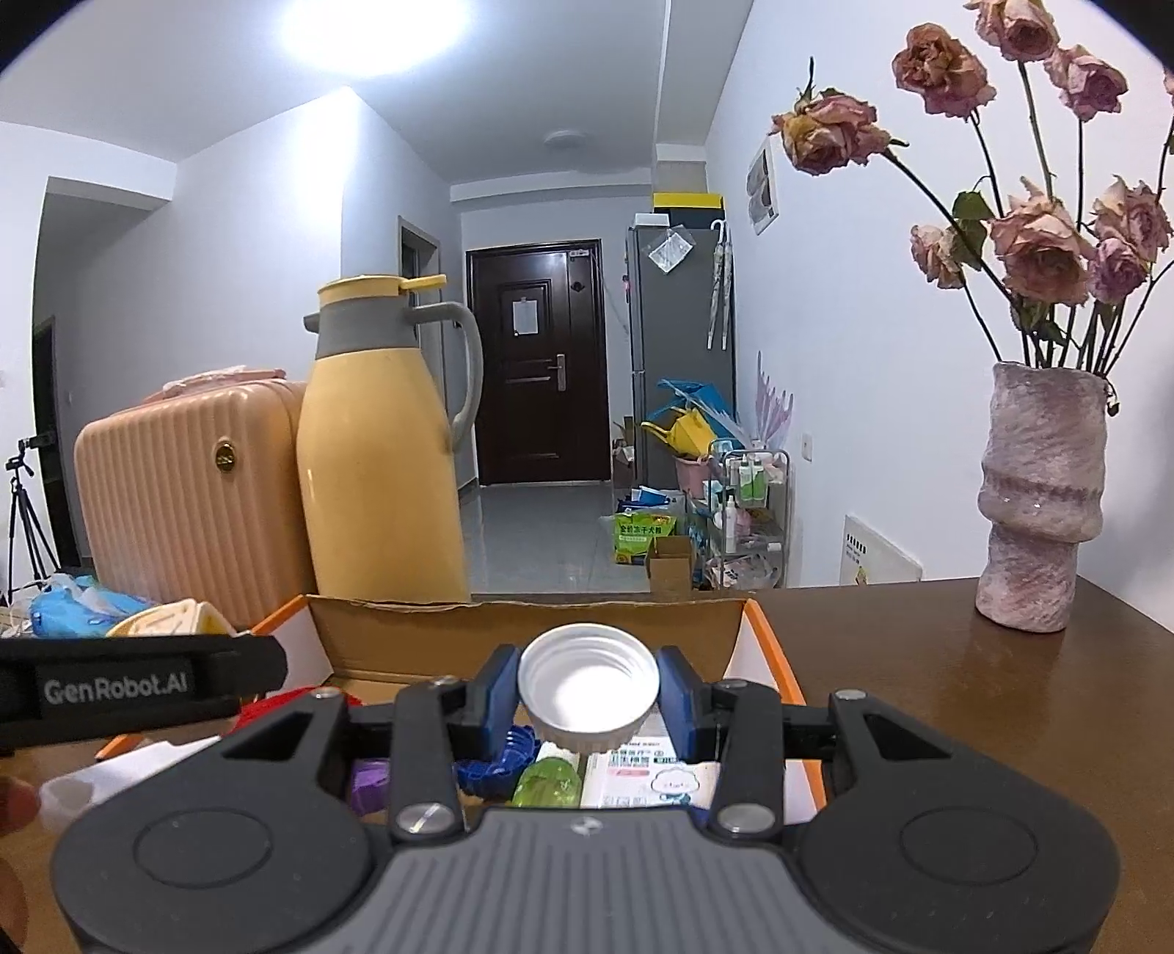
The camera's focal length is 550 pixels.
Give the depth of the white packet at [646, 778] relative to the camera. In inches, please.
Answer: 8.9
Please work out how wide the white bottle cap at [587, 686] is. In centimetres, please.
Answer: 3.6
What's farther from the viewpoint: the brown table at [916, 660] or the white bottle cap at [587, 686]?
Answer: brown table
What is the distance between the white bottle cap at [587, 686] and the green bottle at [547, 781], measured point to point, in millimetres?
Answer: 139
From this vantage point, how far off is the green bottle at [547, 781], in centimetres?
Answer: 24.9
